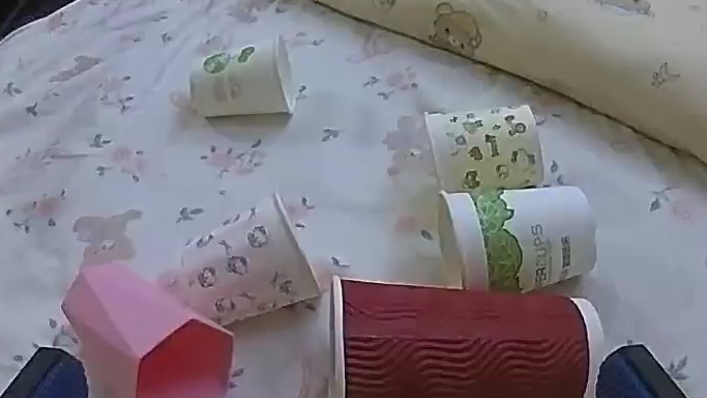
<question>If the pale patterned cup near (483, 150) and the leaf-print cup near (242, 80) swapped places, on which side of the pale patterned cup near (483, 150) would the leaf-print cup near (242, 80) then be in the image, right or left?</question>
<answer>Right</answer>
<question>If this photo were cropped to just its right half, would most of the pale patterned cup near (483, 150) survive the crop?</question>
<answer>Yes</answer>
<question>If something moved straight from the lens to each object at the same pace, which trip, to the red ribbed cup near (426, 365) or the leaf-print cup near (242, 80), would be quicker?</question>
<answer>The red ribbed cup</answer>
<question>If the leaf-print cup near (242, 80) stays put and the red ribbed cup near (426, 365) is nudged so they separate, which way is the red ribbed cup near (426, 365) nudged, left or right, as the camera sees it?</question>
<answer>Right</answer>
<question>In a depth map coloured red for near and blue for far, would the leaf-print cup near (242, 80) be redder than the red ribbed cup near (426, 365)?</question>
<answer>No</answer>
